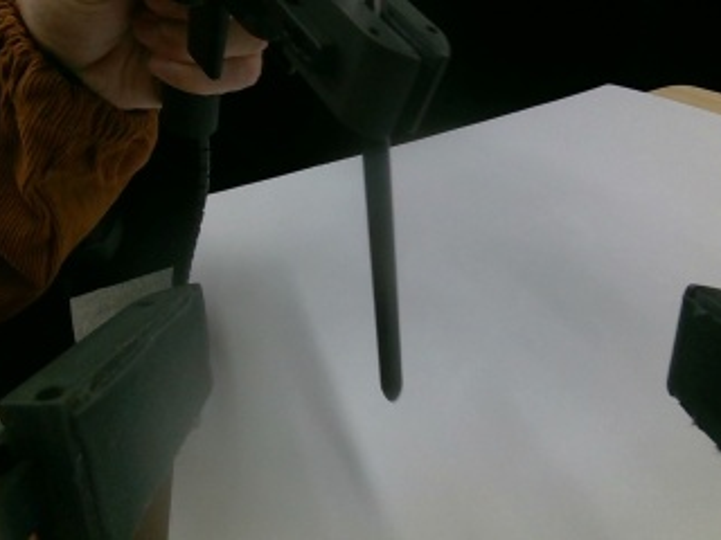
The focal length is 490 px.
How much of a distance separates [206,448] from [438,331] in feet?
0.456

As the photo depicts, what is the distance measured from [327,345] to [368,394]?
0.049 metres

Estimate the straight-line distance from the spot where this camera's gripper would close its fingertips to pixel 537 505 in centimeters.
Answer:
13.2

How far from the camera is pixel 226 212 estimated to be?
0.483m

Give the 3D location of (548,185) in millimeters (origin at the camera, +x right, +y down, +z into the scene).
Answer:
(156, -70, 396)

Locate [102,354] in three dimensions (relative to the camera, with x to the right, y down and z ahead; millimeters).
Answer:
(-33, 11, 66)

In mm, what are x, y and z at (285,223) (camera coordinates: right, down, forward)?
(-65, -41, 437)

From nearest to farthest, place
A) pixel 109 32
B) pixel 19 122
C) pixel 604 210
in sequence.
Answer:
pixel 109 32
pixel 19 122
pixel 604 210

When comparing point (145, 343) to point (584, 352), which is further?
point (584, 352)

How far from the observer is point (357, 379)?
10.59 inches

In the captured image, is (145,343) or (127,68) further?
(127,68)

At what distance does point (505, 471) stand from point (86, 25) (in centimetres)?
24.6

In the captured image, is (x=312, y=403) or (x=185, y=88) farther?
(x=312, y=403)

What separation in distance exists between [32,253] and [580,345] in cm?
28.6

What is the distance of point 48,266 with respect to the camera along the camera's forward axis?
26.3cm

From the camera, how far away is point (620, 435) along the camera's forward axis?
8.14 inches

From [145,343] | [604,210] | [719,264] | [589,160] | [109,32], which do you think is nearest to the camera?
[145,343]

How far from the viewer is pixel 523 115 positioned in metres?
0.531

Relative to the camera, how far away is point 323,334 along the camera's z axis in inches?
12.01

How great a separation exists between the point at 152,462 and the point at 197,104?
0.174 meters

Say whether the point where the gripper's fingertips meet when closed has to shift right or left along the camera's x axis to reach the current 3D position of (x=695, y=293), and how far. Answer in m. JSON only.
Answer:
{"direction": "right", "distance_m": 0.043}

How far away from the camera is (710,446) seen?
0.194 m

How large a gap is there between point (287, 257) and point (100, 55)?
202mm

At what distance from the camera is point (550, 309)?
0.280 metres

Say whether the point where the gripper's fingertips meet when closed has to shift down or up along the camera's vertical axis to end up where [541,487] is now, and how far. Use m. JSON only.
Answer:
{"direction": "down", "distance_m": 0.084}

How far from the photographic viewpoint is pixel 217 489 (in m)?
0.232

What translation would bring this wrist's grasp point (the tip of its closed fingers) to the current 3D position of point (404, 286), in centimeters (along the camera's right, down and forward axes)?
(1.3, 0.5, 21.6)
